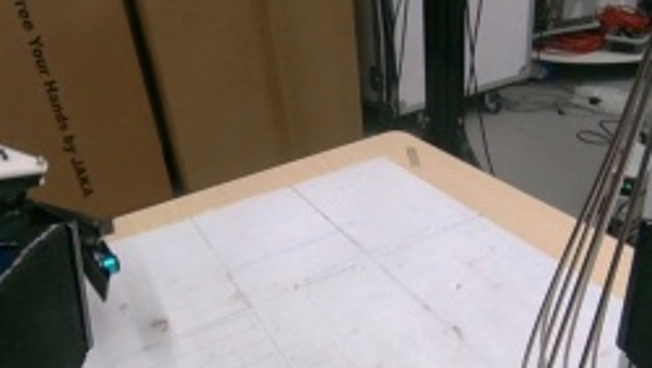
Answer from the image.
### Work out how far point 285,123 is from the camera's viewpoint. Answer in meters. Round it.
approximately 2.13 m

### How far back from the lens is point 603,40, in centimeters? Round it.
approximately 270 cm

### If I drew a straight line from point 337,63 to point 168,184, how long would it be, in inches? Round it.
approximately 30 in

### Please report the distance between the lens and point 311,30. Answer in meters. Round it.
approximately 2.04 m

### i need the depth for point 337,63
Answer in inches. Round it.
approximately 84 in

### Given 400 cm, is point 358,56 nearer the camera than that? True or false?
true

